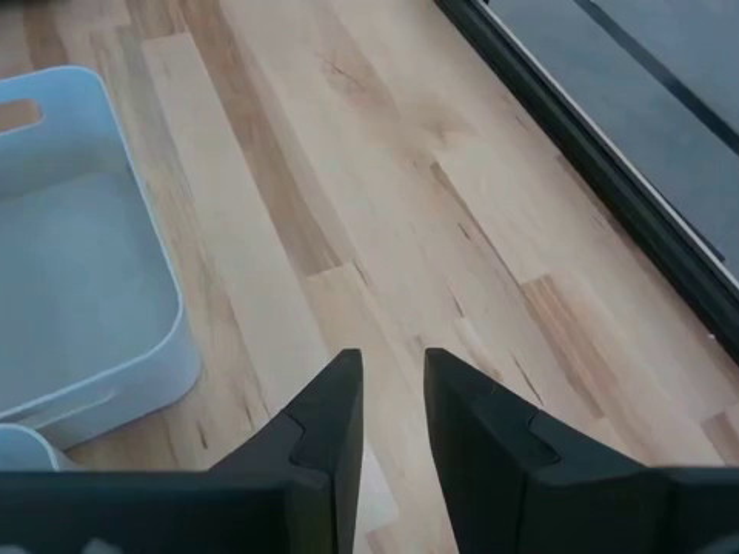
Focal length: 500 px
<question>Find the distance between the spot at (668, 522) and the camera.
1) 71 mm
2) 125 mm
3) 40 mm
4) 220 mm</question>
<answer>3</answer>
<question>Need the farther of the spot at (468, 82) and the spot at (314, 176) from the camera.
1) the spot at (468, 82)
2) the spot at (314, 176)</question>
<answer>1</answer>
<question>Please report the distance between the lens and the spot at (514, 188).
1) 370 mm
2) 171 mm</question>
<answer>1</answer>
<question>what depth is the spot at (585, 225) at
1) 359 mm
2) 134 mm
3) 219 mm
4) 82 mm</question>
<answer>1</answer>
